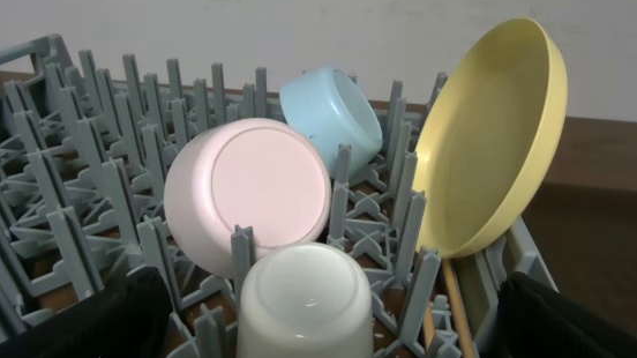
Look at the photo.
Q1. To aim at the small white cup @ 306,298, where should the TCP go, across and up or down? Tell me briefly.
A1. Just 1.1 cm to the left and 4.9 cm down.

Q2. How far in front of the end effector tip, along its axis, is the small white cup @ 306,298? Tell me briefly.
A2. About 4.3 cm.

